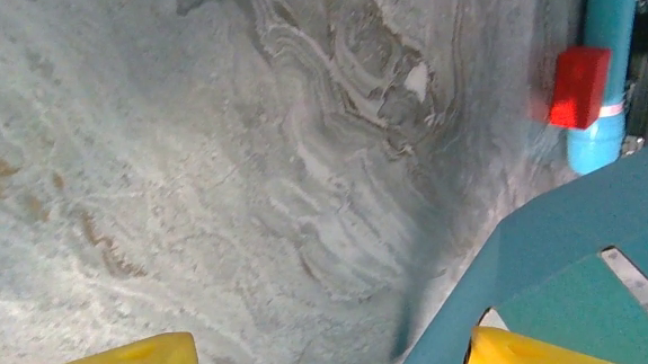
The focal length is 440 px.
Q1. Tell me which way, left or right, the TCP should go for the red block at (577, 86).
A1. Right.

Q2. Estimate how much forward motion is left before the fingertips draw level with the red block at (577, 86). A rough figure will do. Write numbers in words.
A2. Two hundred eighty-six millimetres.

